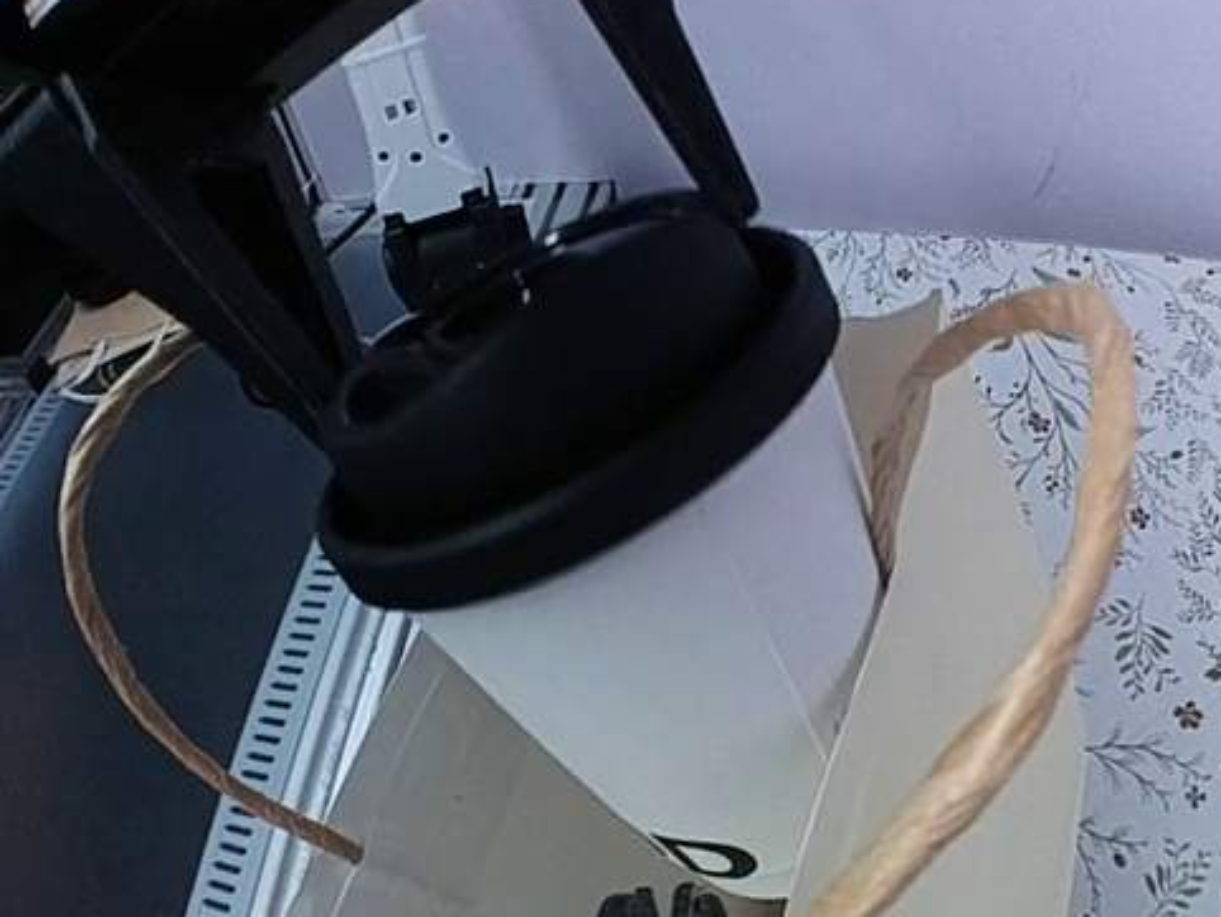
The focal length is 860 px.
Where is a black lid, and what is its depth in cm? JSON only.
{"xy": [523, 426], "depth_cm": 9.9}
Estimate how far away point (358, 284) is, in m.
0.670
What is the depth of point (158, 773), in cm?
42.8
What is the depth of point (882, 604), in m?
0.132
